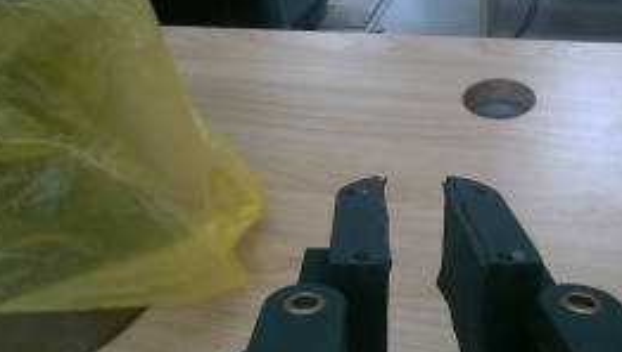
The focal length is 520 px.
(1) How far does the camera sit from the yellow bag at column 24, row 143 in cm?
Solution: 19.4 cm
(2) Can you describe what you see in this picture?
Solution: My two dark gripper fingers reach over a light wood-grain tabletop with a round hole in it, and a translucent yellow plastic bag lies on the left.
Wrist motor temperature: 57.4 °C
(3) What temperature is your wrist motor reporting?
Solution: My wrist motor is reporting 57.4 °C.
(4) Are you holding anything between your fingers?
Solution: No, there is nothing between my fingers.
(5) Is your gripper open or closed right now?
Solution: My gripper is open.
